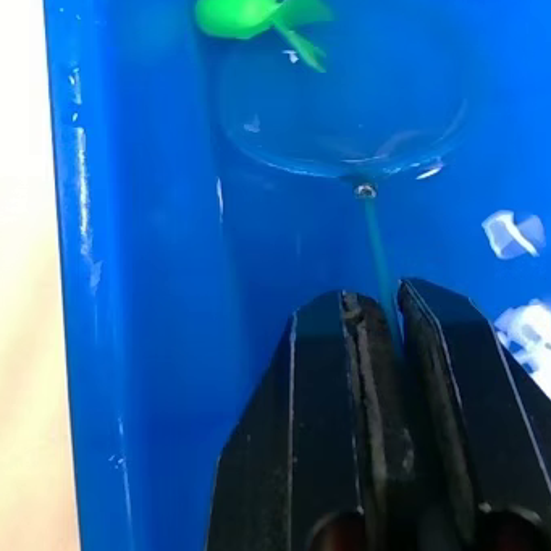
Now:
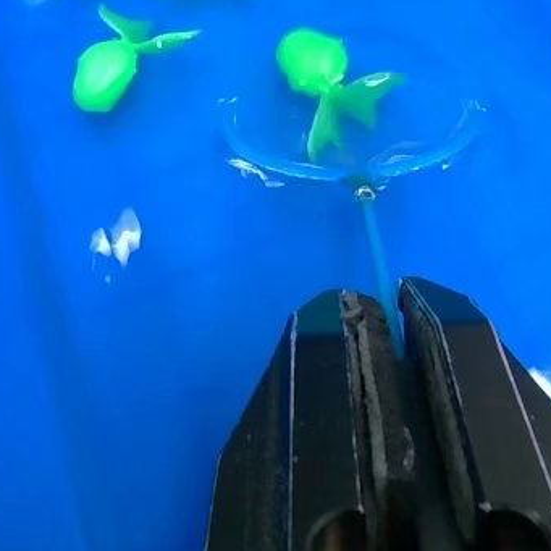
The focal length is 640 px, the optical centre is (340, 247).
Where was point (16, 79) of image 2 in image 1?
out of view
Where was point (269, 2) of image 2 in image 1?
out of view
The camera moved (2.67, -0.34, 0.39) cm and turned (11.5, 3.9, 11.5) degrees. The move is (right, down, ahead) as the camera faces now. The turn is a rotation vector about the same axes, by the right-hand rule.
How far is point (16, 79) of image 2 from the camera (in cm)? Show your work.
In image 1: out of view, so can't triangulate
Depth ~ 17.5 cm
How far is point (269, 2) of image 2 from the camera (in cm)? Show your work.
In image 1: out of view, so can't triangulate
Depth ~ 18.2 cm
